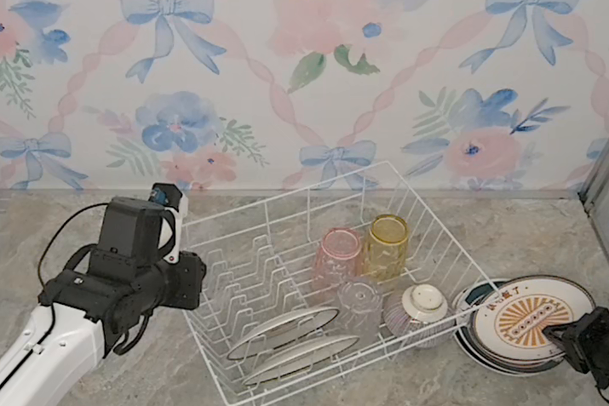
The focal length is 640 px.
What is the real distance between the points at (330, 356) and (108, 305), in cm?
46.7
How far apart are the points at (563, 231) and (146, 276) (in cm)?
84.9
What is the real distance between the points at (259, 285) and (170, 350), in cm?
18.4
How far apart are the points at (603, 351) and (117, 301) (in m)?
0.637
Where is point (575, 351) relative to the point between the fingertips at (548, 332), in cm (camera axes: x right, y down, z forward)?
-0.6, 1.6, -9.2
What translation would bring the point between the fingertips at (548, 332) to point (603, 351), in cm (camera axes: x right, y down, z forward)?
1.6, 1.2, -12.0
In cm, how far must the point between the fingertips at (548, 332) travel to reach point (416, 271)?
23.0
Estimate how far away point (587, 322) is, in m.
0.854
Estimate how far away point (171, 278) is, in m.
0.739
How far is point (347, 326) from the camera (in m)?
0.966
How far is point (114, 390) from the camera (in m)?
0.973
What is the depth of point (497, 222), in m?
1.188
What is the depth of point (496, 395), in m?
0.971
